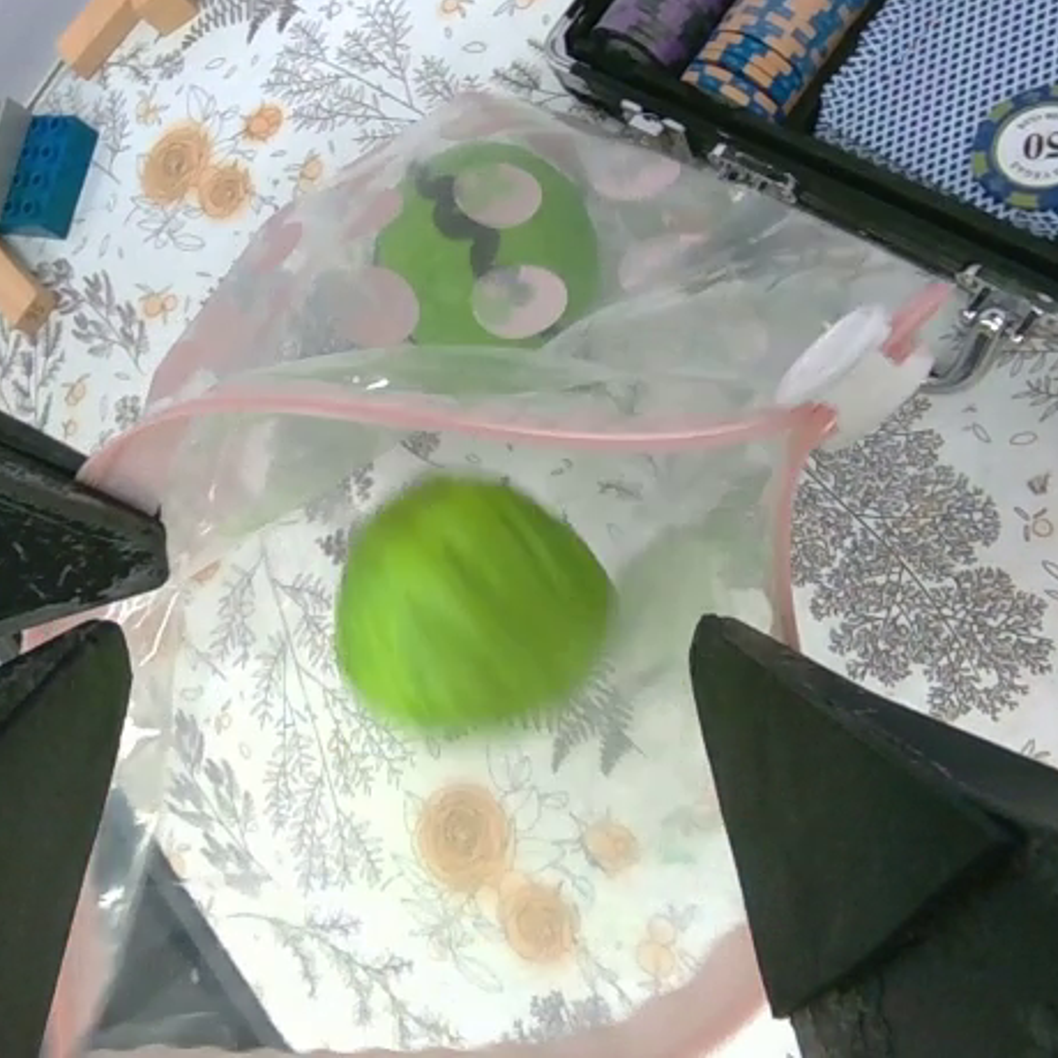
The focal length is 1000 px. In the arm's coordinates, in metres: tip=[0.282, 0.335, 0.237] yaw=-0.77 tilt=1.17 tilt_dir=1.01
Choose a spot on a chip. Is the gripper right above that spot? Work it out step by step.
Chip: at (1052, 134)
Where the gripper would land: (711, 707)
Error right in the picture ≈ 0.124 m
Error up in the picture ≈ 0.170 m
Picture right, in the arm's axes = (cos(yaw), sin(yaw)) = (cos(-0.77), sin(-0.77)) = (0.718, -0.696)
Picture up, in the arm's axes = (-sin(yaw), cos(yaw)) = (0.696, 0.718)
Move = error right × picture right + error up × picture up = 0.124 × (0.718, -0.696) + 0.170 × (0.696, 0.718) = (0.207, 0.036) m
Target = tip + move = (0.282, 0.335) + (0.207, 0.036) = (0.489, 0.371) m
Length of the move = √(0.207² + 0.036²) = 0.210 m
Lined up (within 0.02 m)? 0.210 ≥ 0.02, so no
